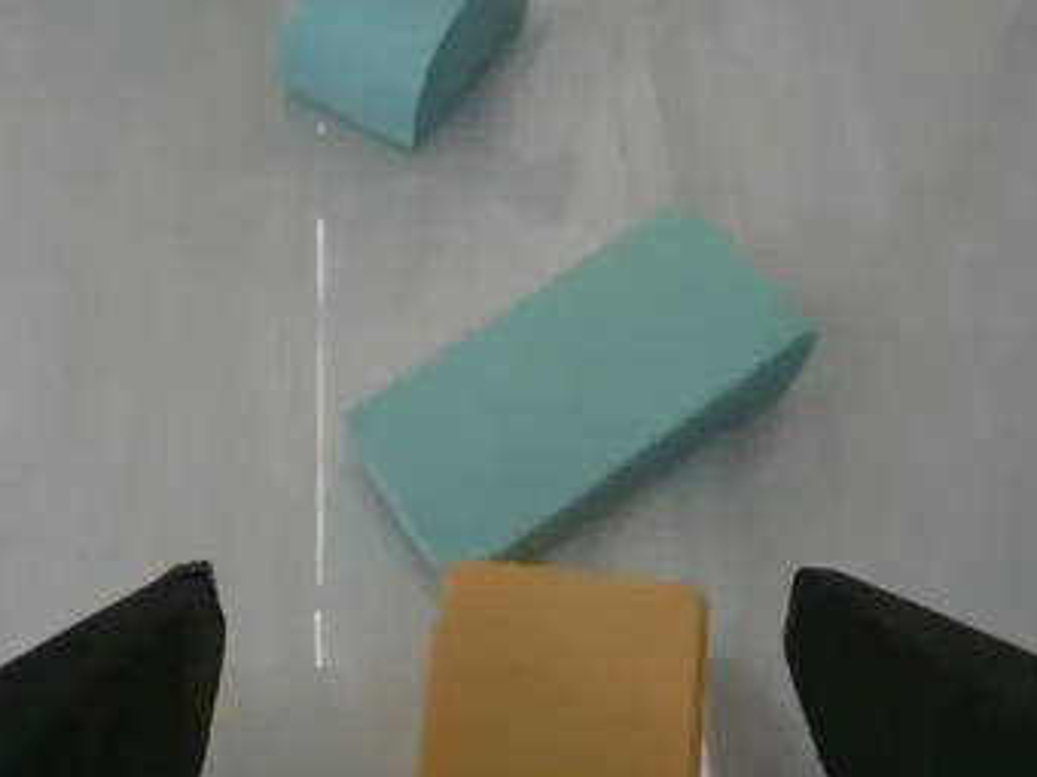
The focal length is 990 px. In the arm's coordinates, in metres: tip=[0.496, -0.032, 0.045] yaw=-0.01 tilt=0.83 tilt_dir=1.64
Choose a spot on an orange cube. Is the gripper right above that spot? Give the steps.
Orange cube: pixel (562, 717)
Spot straight below the gripper: (511, 607)
Error right in the picture ≈ 0.005 m
Error up in the picture ≈ -0.012 m
Picture right, in the arm's axes = (cos(yaw), sin(yaw)) = (cos(-0.01), sin(-0.01)) = (1.000, -0.010)
Picture up, in the arm's axes = (-sin(yaw), cos(yaw)) = (0.010, 1.000)
Move = error right × picture right + error up × picture up = 0.005 × (1.000, -0.010) + (-0.012) × (0.010, 1.000) = (0.005, -0.012) m
Target = tip + move = (0.496, -0.032) + (0.005, -0.012) = (0.501, -0.044) m
Distance to move = √(0.005² + (-0.012)²) = 0.013 m
Lined up (within 0.02 m)? 0.013 < 0.02, so yes
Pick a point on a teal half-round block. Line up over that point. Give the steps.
Teal half-round block: pixel (398, 31)
Spot straight below the gripper: (511, 607)
Error right in the picture ≈ -0.014 m
Error up in the picture ≈ 0.095 m
Picture right, in the arm's axes = (cos(yaw), sin(yaw)) = (cos(-0.01), sin(-0.01)) = (1.000, -0.010)
Picture up, in the arm's axes = (-sin(yaw), cos(yaw)) = (0.010, 1.000)
Move = error right × picture right + error up × picture up = -0.014 × (1.000, -0.010) + 0.095 × (0.010, 1.000) = (-0.013, 0.095) m
Target = tip + move = (0.496, -0.032) + (-0.013, 0.095) = (0.483, 0.063) m
Distance to move = √((-0.013)² + 0.095²) = 0.096 m
Already lined up (within 0.02 m)? 0.096 ≥ 0.02, so no
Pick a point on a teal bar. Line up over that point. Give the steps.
Teal bar: pixel (581, 382)
Spot straight below the gripper: (511, 607)
Error right in the picture ≈ 0.011 m
Error up in the picture ≈ 0.035 m
Picture right, in the arm's axes = (cos(yaw), sin(yaw)) = (cos(-0.01), sin(-0.01)) = (1.000, -0.010)
Picture up, in the arm's axes = (-sin(yaw), cos(yaw)) = (0.010, 1.000)
Move = error right × picture right + error up × picture up = 0.011 × (1.000, -0.010) + 0.035 × (0.010, 1.000) = (0.011, 0.035) m
Target = tip + move = (0.496, -0.032) + (0.011, 0.035) = (0.507, 0.003) m
Distance to move = √(0.011² + 0.035²) = 0.037 m
Already lined up (within 0.02 m)? 0.037 ≥ 0.02, so no
